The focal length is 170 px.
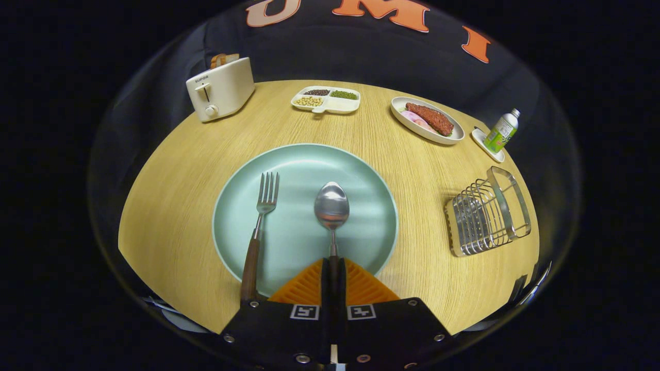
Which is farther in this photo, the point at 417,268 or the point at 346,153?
the point at 346,153

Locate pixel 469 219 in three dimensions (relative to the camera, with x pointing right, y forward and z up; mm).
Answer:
(179, 167, -41)

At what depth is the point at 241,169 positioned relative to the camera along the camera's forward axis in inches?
7.34

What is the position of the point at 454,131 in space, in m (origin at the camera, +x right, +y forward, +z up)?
(0.314, 0.331, 0.182)

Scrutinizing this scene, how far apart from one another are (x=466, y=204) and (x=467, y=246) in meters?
0.066

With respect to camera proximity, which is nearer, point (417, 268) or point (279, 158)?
point (417, 268)

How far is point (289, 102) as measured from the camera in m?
0.356

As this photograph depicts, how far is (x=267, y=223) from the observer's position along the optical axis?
179 millimetres

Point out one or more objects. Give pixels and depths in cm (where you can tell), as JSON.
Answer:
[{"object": "bottle", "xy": [501, 131]}, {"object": "fork", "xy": [253, 257], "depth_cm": 13.3}, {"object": "spoon", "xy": [332, 206], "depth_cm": 18.4}, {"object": "toaster", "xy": [220, 88], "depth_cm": 23.1}, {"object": "oval dish", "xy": [427, 119], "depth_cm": 32.5}, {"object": "divided dish", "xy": [326, 99], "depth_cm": 33.5}]

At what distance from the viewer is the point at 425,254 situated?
0.176 m

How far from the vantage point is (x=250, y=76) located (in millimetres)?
329

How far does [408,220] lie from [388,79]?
0.582 m

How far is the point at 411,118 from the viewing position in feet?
1.048

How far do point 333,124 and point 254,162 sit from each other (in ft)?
0.589

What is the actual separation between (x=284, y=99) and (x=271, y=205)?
0.353 meters

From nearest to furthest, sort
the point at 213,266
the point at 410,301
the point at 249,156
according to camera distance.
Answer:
1. the point at 410,301
2. the point at 213,266
3. the point at 249,156

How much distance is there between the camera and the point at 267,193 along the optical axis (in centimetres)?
19.9

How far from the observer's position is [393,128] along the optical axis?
12.41 inches
